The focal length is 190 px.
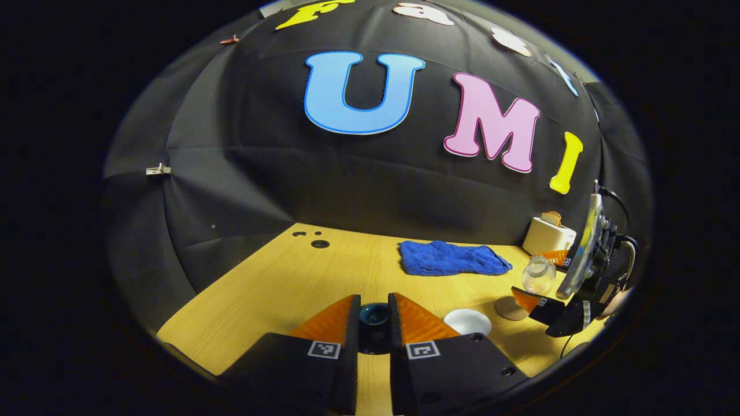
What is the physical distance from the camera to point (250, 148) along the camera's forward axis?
46.2 centimetres

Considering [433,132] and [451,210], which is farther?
[451,210]

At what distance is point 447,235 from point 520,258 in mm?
329

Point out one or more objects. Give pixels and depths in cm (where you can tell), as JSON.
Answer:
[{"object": "blue cloth", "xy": [454, 258], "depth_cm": 47.6}, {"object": "wooden table", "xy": [278, 289], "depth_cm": 29.2}, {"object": "open white teacup", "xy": [467, 322], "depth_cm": 20.2}, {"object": "white toaster", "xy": [549, 234]}, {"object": "round brown coaster", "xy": [511, 307]}, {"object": "bottle", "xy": [539, 274]}]

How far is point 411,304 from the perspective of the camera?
115 mm

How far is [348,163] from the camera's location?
500 millimetres

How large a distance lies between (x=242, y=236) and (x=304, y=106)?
0.54m

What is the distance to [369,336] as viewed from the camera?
0.298 ft

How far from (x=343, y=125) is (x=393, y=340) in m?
0.49

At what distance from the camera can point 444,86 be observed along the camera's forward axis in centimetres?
36.5

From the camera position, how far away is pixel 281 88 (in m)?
0.37

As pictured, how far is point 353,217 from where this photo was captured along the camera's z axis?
601 mm

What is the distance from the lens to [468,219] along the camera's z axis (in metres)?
0.56

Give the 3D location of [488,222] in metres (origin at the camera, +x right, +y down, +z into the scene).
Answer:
(0.427, 0.047, 0.559)

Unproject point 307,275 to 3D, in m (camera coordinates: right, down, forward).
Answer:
(-0.137, 0.161, 0.360)

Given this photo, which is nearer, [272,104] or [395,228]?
[272,104]

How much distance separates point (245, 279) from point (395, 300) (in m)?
0.33
